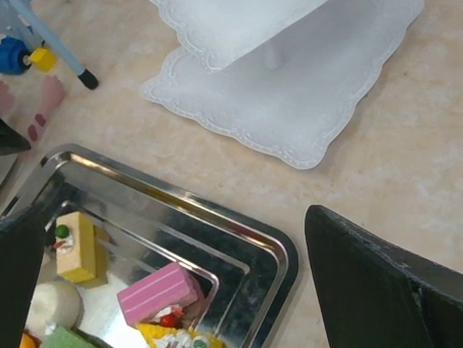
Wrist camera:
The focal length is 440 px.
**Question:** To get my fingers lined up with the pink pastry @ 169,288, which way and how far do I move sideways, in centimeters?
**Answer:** 1 centimeter left.

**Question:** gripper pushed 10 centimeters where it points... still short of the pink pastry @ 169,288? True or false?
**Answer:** False.

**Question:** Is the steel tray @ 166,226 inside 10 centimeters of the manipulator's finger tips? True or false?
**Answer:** False.

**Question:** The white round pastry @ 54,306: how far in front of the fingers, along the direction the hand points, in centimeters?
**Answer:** 8 centimeters.

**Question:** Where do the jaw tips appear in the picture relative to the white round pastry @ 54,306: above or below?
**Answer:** In the picture, the jaw tips are above the white round pastry @ 54,306.

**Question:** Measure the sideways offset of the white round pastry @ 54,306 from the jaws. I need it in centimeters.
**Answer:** 12 centimeters left.

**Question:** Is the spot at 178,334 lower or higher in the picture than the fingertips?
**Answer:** The spot at 178,334 is lower in the picture.

